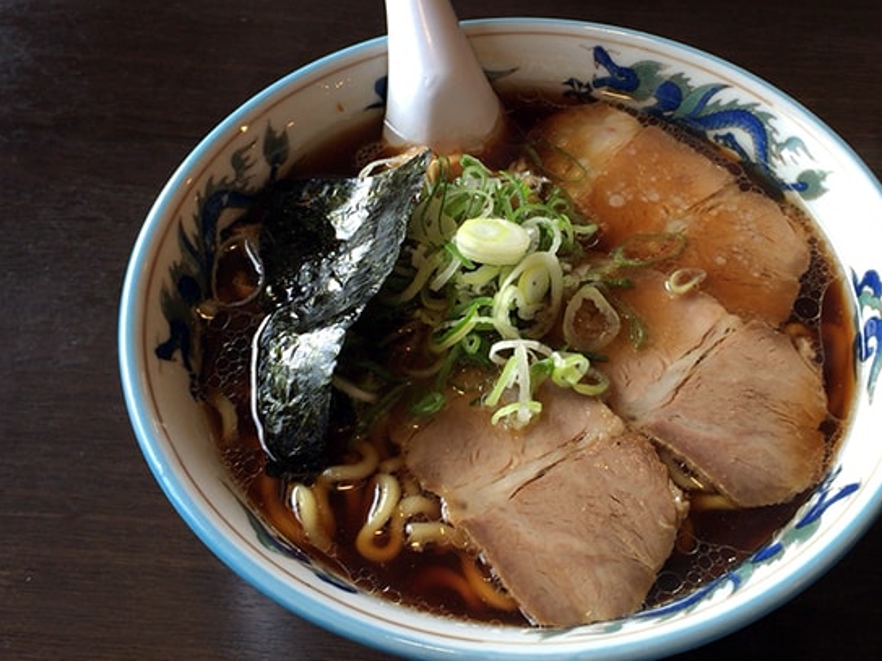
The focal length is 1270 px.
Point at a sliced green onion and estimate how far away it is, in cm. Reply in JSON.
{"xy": [492, 241], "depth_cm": 32.0}
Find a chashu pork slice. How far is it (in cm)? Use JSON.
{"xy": [554, 504], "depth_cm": 31.0}
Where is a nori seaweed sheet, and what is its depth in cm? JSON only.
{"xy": [319, 299], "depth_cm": 32.7}
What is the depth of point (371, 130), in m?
0.38
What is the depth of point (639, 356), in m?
0.33
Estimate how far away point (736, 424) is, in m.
0.32
